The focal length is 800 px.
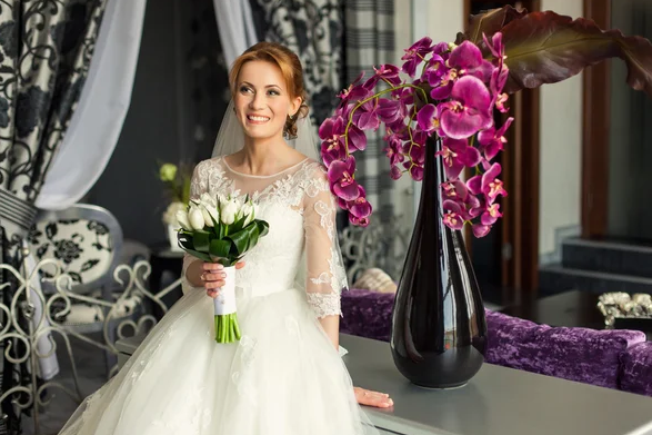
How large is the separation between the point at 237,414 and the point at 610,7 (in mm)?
6342

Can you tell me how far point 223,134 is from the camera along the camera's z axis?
2.29m

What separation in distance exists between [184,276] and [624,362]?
1144 millimetres

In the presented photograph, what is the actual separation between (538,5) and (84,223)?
172 inches

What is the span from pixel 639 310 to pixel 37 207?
9.34ft

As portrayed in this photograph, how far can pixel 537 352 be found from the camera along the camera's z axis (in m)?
2.14

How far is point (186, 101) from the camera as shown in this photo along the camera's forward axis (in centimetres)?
691

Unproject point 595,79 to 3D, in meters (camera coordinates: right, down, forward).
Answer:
(2.40, -1.23, 7.11)

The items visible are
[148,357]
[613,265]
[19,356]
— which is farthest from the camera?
[613,265]

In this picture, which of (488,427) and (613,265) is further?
(613,265)

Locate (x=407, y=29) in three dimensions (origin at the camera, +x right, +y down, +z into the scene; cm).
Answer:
(55, -128, 544)

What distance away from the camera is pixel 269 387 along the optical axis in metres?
1.69

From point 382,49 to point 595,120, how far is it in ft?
9.22

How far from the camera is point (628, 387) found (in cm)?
203

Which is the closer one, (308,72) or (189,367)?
(189,367)

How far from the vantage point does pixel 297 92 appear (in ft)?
6.50

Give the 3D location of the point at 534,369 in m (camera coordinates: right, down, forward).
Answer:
(0.56, 0.41, 2.16)

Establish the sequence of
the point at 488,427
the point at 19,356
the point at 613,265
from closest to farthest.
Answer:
the point at 488,427 < the point at 19,356 < the point at 613,265

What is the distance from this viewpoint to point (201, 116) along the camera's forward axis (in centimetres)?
693

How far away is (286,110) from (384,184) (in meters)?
3.45

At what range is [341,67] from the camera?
17.1 feet

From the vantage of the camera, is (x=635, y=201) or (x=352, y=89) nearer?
(x=352, y=89)

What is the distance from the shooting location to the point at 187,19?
6.85 m
